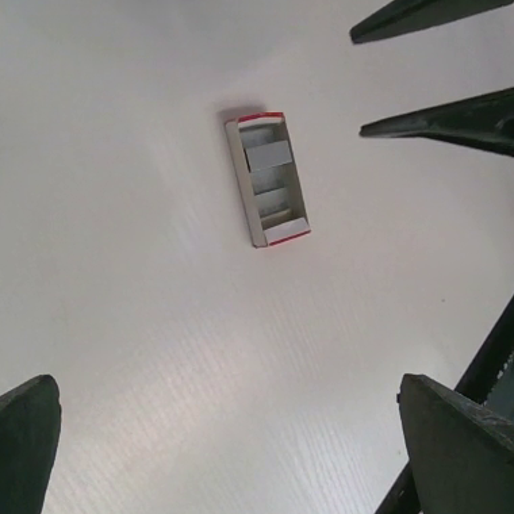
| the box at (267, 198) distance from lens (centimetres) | 32.0 |
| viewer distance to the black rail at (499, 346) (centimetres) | 54.2 |
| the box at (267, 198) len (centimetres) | 6.9 |
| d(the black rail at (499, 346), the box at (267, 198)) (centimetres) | 33.1 |
